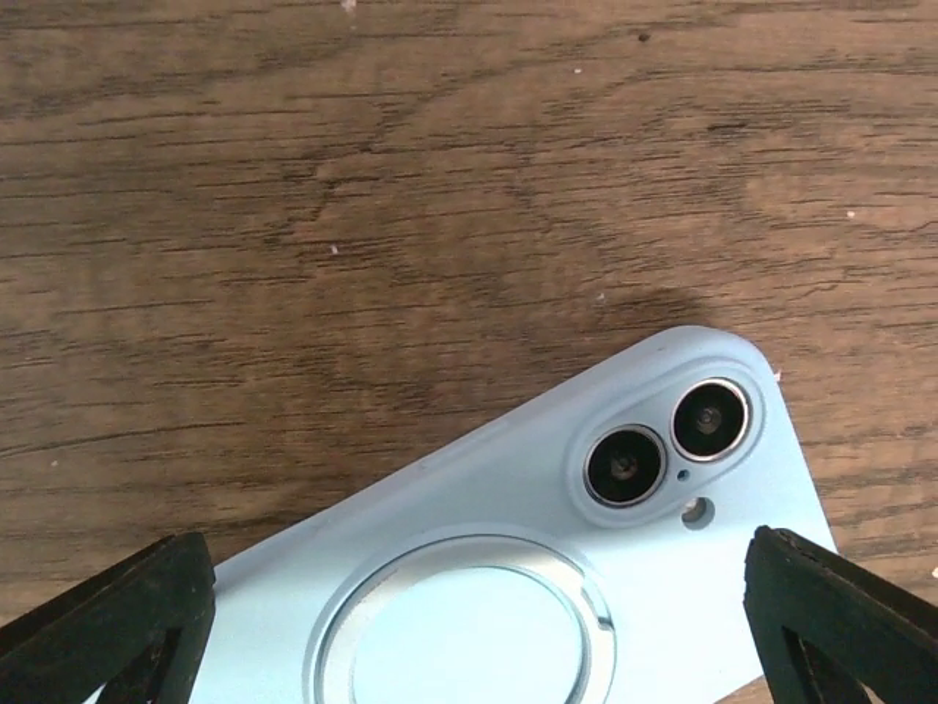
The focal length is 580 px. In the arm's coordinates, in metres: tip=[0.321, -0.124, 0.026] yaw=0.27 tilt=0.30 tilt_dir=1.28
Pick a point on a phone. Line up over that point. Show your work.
Phone: pixel (551, 561)
Where the gripper would land: (473, 548)
Gap right in the picture: about 0.014 m
Gap up in the picture: about -0.004 m
Picture right, in the arm's axes = (cos(yaw), sin(yaw)) = (cos(0.27), sin(0.27)) = (0.964, 0.267)
Picture up, in the arm's axes = (-sin(yaw), cos(yaw)) = (-0.267, 0.964)
Move = gap right * picture right + gap up * picture up = 0.014 * (0.964, 0.267) + (-0.004) * (-0.267, 0.964) = (0.015, 0.000) m
New position = tip + move = (0.321, -0.124) + (0.015, 0.000) = (0.336, -0.124) m
Length of the move = sqrt(0.015^2 + 0.000^2) = 0.015 m
Lined up already (within 0.02 m)? 0.015 < 0.02, so yes
